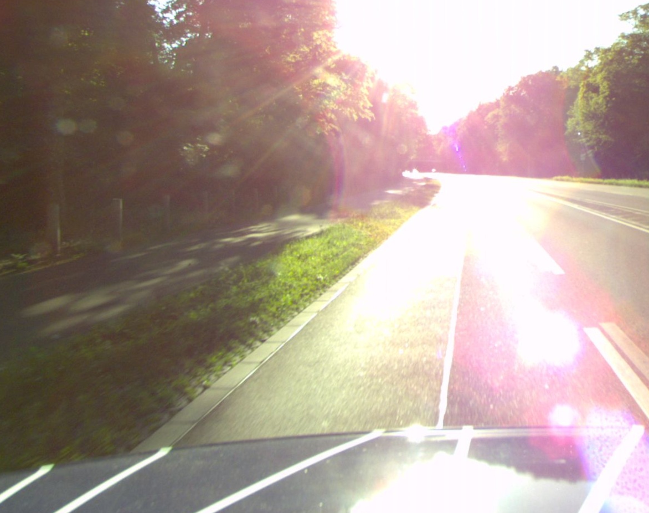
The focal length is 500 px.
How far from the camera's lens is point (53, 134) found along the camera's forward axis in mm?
13120

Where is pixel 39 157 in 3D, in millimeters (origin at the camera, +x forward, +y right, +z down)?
(12984, -5888, -2293)

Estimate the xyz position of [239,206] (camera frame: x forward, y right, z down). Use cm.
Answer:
(2026, -284, -194)

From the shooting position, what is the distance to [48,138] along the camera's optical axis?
1294cm

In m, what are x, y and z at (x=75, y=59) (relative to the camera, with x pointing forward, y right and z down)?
(11.32, -4.70, -3.99)

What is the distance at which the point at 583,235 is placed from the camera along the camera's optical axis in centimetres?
1051

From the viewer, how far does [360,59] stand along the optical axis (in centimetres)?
2229

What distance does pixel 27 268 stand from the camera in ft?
33.3

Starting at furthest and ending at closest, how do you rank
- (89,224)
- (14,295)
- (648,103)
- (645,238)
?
1. (648,103)
2. (89,224)
3. (645,238)
4. (14,295)

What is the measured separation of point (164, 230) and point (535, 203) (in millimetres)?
13557

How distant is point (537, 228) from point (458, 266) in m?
4.66

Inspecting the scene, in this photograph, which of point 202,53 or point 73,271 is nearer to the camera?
point 73,271

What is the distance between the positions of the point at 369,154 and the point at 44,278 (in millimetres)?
37332

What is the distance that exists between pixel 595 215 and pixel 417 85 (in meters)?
59.1

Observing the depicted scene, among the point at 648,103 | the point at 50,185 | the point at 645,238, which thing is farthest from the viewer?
the point at 648,103

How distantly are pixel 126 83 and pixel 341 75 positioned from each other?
960 centimetres

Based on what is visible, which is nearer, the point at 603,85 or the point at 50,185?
the point at 50,185

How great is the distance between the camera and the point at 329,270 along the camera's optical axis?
29.4 ft

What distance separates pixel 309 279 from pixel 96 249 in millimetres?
5527

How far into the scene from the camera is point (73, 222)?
14.0 metres

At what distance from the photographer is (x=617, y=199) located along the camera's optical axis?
19.1 metres

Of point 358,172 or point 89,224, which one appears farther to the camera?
point 358,172

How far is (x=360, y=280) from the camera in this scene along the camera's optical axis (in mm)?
8303
